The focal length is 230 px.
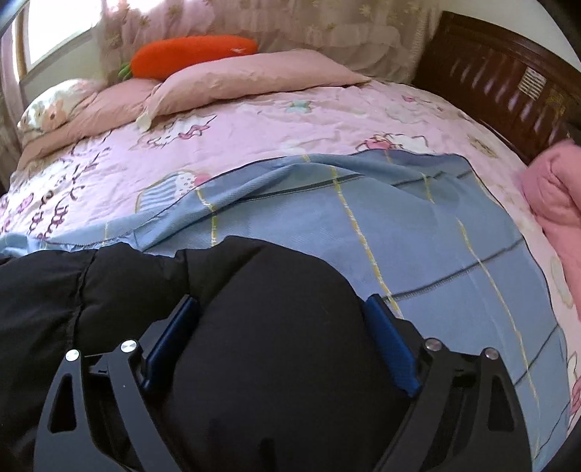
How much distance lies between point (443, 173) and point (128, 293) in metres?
0.41

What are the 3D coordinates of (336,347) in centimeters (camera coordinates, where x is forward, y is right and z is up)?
(8.6, 1.9, -4.5)

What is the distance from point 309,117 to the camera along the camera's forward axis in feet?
1.44

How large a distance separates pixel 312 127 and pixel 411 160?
0.641 ft

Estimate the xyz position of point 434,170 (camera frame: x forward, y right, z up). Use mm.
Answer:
(301, 225, 102)

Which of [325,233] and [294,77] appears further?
[294,77]

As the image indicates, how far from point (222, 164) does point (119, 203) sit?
17.1cm

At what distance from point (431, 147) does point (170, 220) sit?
1.573ft

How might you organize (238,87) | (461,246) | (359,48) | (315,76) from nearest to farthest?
(461,246)
(238,87)
(315,76)
(359,48)

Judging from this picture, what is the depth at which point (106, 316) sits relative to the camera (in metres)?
0.10

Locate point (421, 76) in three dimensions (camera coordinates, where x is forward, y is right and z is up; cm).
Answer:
(86.4, 70.3, 84.4)

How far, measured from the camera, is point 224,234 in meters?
0.24

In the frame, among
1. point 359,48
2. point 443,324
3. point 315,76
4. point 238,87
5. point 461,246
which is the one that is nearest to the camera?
point 443,324

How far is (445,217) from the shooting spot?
0.855 feet

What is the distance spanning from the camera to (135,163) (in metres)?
0.34

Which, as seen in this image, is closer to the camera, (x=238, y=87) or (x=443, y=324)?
(x=443, y=324)

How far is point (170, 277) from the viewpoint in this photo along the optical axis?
12.9cm

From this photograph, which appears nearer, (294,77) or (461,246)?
(461,246)

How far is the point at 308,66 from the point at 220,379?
2.537 feet

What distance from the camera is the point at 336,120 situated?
42.9 centimetres

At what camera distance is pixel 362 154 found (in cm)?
31.5

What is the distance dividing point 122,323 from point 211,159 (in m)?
0.29

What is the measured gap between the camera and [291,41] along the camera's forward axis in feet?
2.33
